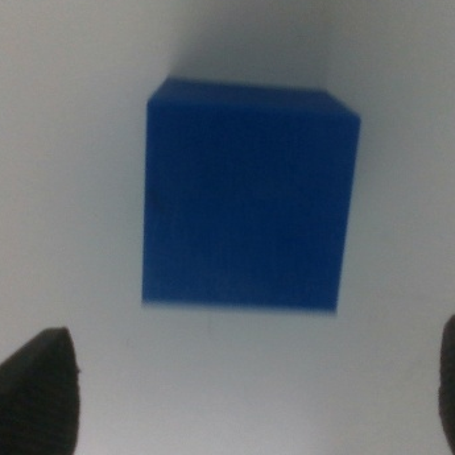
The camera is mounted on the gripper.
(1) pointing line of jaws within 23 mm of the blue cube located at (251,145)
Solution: No
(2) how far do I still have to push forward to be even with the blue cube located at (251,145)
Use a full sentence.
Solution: In the gripper's forward direction, the gap from the tips to the blue cube located at (251,145) measures 1.3 in.
